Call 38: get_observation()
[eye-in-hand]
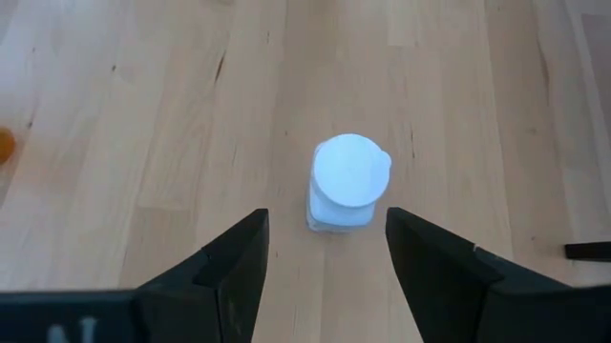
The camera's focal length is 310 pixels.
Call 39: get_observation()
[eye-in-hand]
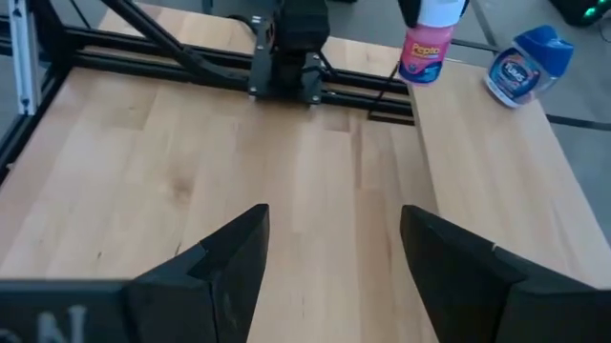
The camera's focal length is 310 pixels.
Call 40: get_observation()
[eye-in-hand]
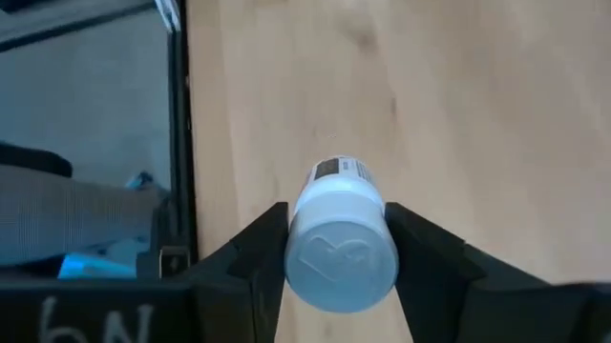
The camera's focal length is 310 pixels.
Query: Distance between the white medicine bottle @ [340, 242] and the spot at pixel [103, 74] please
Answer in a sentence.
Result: The white medicine bottle @ [340, 242] and the spot at pixel [103, 74] are 56.4in apart.
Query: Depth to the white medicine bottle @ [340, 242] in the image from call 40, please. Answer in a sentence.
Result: In camera coordinates, the white medicine bottle @ [340, 242] in the image from call 40 has a depth of 3.2in.
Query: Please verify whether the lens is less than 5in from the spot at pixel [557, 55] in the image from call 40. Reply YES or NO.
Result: NO
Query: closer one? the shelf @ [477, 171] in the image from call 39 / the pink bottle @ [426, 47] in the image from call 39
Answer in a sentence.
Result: Of the shelf @ [477, 171] in the image from call 39 and the pink bottle @ [426, 47] in the image from call 39, the shallower in depth is the pink bottle.
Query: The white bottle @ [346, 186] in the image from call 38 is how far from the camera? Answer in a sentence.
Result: The white bottle @ [346, 186] in the image from call 38 appears at a camera distance of 6.0in.
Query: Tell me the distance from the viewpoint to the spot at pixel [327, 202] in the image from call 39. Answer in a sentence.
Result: Along the camera's viewing axis, the spot at pixel [327, 202] in the image from call 39 is 18.4in out.
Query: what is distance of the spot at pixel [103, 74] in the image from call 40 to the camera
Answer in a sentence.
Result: The spot at pixel [103, 74] in the image from call 40 lies at roughly 47.5in from the camera.
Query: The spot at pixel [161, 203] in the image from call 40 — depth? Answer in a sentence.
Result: The depth of the spot at pixel [161, 203] in the image from call 40 is 13.4in.
